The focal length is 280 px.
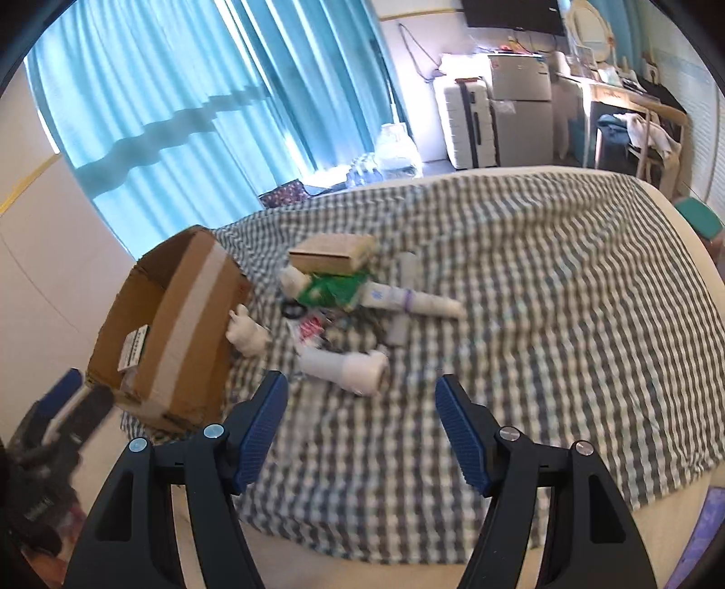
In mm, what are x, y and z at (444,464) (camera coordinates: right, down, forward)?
(78, 153, 228)

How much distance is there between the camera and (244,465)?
0.065 meters

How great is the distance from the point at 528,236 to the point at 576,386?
219mm

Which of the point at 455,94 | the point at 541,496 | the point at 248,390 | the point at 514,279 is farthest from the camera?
the point at 455,94

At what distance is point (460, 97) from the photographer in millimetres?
1168

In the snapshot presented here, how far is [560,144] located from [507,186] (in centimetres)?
185.1

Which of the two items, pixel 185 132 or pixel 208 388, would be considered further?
pixel 185 132

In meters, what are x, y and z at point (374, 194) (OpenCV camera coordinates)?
(0.023, -0.206, 0.497)

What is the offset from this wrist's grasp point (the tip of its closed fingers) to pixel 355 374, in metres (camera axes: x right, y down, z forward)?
(-0.008, 0.036, 0.153)

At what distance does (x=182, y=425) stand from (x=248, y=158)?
1730 mm

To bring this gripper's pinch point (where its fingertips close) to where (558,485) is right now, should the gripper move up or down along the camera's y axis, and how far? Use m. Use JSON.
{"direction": "down", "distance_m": 0.019}

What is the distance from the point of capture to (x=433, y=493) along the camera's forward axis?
21.1cm

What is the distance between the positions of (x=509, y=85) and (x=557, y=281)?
153.2 cm

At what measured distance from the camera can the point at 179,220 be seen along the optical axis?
1.021 metres

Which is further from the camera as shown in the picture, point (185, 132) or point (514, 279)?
point (185, 132)

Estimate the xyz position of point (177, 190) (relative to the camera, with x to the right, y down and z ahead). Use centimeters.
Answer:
(-83.3, -51.1, 98.5)

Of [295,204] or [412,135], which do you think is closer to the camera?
[295,204]

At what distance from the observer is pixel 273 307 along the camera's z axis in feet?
1.376

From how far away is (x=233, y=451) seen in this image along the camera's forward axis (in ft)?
0.215

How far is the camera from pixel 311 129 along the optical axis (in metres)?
1.847

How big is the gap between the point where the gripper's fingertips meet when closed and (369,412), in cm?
17.2

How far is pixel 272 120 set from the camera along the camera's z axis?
166.0 centimetres

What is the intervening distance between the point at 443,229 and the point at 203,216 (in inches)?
47.52

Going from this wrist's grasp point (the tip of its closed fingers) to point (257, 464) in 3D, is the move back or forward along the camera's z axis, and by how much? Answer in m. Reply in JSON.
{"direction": "back", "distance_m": 0.055}

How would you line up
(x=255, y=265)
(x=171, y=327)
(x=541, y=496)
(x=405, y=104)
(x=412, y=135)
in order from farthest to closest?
(x=412, y=135), (x=405, y=104), (x=255, y=265), (x=171, y=327), (x=541, y=496)

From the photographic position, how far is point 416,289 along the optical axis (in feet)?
1.145

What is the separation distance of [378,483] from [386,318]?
0.192 metres
